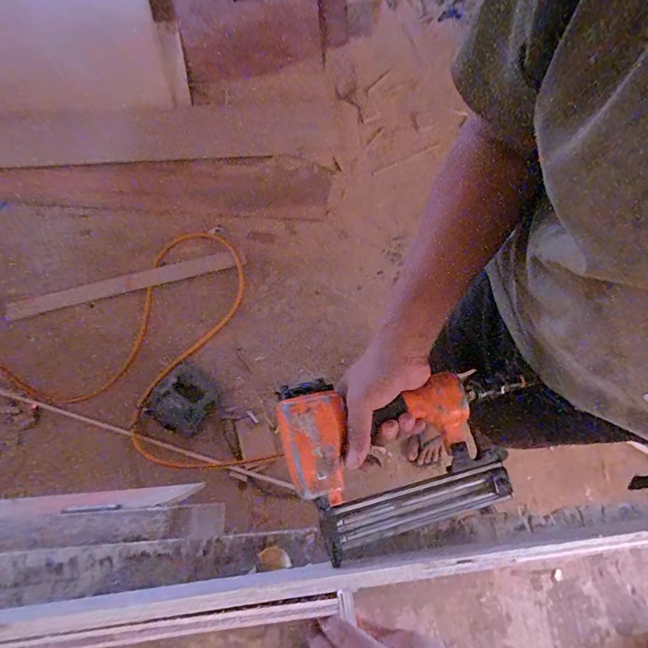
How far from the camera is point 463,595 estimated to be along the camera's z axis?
0.389m

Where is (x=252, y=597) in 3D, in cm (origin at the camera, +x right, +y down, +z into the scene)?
(-6.1, 23.3, 33.2)

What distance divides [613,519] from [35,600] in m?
0.589

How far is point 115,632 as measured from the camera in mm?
323

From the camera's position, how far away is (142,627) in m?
0.324

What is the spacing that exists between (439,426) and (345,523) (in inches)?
5.31

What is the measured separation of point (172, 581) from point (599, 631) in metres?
0.415

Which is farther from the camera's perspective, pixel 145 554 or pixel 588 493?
pixel 588 493

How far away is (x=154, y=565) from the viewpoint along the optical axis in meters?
0.391

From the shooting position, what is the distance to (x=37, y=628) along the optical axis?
323mm

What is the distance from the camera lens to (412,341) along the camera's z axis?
0.404 meters

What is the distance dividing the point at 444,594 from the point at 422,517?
7.9 centimetres

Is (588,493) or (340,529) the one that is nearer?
(340,529)

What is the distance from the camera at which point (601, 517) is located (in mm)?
414

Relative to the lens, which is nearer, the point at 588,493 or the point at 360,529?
the point at 360,529

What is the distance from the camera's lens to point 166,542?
401 mm

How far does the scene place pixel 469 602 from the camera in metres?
0.386

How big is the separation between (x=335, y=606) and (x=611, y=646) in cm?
27.4

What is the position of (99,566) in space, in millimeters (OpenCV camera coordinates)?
(-228, 246, 395)

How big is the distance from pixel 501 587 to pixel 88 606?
405 millimetres

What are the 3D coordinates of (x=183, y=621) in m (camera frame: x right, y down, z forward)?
(-0.117, 0.249, 0.327)
